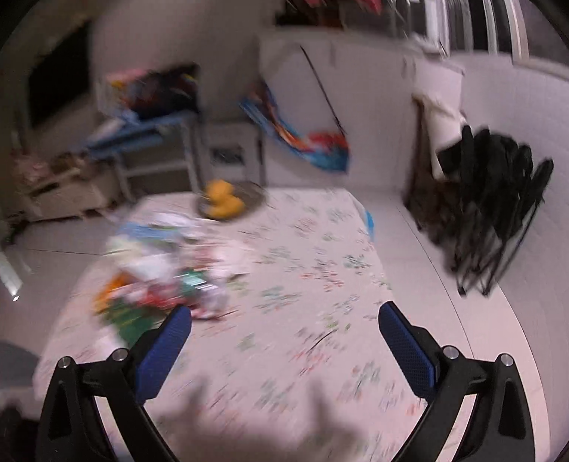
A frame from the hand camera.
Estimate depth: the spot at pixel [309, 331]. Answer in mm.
233 millimeters
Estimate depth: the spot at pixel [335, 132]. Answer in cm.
113.3 centimeters
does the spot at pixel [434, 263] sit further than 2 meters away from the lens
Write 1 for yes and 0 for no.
0
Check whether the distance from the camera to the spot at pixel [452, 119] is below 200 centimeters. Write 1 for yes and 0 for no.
1
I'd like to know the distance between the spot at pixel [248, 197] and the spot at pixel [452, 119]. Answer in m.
1.142 meters
